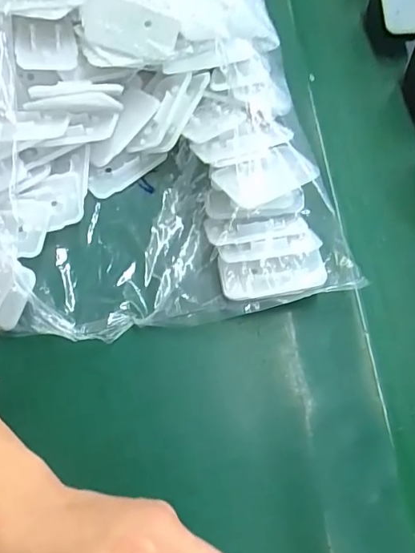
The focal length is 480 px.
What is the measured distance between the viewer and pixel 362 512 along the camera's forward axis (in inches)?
10.79

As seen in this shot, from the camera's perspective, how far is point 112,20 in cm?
36.6

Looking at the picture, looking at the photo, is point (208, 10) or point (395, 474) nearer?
point (395, 474)

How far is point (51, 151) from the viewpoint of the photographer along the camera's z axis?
0.369m

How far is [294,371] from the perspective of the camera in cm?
31.1

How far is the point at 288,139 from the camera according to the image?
0.355 meters

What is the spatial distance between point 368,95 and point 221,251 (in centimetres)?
21.9

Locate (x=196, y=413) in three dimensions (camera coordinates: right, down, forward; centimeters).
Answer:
(-0.7, 9.2, 30.6)

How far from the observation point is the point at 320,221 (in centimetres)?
33.2

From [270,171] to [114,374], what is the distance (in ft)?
0.564

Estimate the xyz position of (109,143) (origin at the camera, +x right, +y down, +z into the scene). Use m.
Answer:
(-0.073, -0.095, 0.372)

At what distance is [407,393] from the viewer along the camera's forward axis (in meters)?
0.317

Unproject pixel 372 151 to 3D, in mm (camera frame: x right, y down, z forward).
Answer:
(134, -98, 420)

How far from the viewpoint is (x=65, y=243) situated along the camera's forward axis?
13.90 inches

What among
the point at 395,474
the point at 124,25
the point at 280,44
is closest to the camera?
the point at 395,474

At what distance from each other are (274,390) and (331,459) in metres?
0.055

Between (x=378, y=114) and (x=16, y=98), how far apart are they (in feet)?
0.958

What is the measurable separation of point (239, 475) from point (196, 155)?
0.720ft

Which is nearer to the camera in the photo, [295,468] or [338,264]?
[295,468]

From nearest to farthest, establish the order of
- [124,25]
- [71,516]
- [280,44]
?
[71,516] → [124,25] → [280,44]

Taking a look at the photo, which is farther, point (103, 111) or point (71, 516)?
point (103, 111)

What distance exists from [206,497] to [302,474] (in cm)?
6.3

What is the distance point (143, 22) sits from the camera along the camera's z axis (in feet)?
1.189
